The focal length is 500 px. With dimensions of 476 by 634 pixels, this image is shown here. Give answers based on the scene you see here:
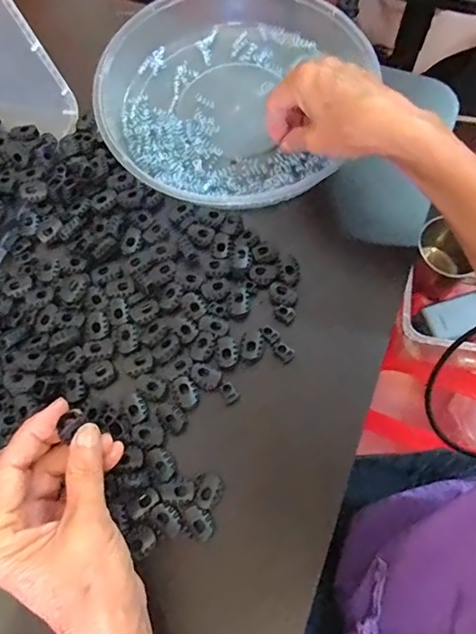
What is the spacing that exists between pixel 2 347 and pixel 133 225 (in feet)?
0.435

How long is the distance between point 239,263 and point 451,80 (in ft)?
2.265

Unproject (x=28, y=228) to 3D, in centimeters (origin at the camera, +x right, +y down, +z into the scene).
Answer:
(-16.6, -7.1, 39.2)

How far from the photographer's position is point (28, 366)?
1.132 ft

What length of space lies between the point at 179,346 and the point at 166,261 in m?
0.069

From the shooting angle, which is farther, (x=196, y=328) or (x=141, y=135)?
(x=141, y=135)

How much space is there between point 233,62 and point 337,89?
6.51 inches

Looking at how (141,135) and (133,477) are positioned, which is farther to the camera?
(141,135)

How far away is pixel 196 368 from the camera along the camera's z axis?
35.1cm

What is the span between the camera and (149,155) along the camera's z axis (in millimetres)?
414

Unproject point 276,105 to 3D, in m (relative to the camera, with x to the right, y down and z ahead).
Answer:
(0.030, -0.169, 0.391)

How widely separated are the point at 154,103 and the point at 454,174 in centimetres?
26.8

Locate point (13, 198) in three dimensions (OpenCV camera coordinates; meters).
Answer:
(-0.179, -0.095, 0.393)

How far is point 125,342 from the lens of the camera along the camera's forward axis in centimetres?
36.0

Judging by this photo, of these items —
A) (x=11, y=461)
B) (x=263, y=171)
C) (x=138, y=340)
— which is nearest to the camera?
(x=11, y=461)

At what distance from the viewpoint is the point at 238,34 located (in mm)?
461

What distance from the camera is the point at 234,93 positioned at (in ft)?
1.452

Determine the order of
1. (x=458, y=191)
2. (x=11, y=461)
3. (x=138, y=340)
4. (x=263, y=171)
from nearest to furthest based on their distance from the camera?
(x=11, y=461) < (x=458, y=191) < (x=138, y=340) < (x=263, y=171)

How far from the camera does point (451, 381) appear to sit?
66.0cm

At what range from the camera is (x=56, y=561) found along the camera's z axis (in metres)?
0.240

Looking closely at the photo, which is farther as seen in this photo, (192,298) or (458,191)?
(192,298)

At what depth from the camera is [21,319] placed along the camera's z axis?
367 mm

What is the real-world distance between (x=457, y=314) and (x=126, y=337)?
413 mm
